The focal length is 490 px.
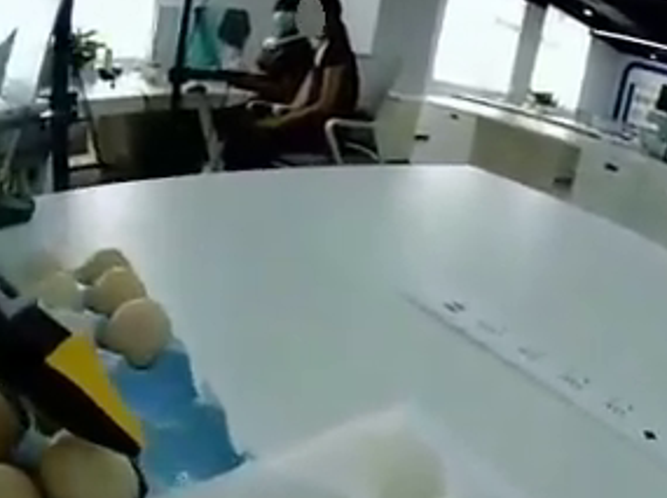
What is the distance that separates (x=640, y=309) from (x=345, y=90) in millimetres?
1796

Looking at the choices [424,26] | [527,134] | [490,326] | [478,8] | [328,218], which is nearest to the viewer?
[490,326]

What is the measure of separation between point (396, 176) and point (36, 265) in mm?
669

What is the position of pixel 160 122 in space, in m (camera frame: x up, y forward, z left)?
(0.565, 2.048, 0.772)

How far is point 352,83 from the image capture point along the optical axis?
2079 millimetres

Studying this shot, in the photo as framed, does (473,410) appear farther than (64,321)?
Yes

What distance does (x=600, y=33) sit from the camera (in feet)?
18.261

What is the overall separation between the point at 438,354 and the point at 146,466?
0.226 meters

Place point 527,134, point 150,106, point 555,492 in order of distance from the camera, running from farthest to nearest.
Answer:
point 527,134, point 150,106, point 555,492

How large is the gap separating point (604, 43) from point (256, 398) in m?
7.062

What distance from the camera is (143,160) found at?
212.0 centimetres

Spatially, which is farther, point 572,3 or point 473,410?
point 572,3

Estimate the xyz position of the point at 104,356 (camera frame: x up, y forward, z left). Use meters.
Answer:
(-0.052, 0.237, 0.123)

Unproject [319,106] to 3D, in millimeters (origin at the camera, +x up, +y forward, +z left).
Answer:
(609, 2057, 73)

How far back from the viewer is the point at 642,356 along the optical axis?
370 millimetres

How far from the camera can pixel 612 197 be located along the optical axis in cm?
228.4

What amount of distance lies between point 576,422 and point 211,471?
0.756ft

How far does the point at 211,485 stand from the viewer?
0.177 meters

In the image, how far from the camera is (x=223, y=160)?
218.9 cm

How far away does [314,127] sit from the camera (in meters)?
2.081

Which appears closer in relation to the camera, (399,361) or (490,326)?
(399,361)

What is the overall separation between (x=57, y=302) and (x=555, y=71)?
21.564 feet

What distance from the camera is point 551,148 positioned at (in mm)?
3097
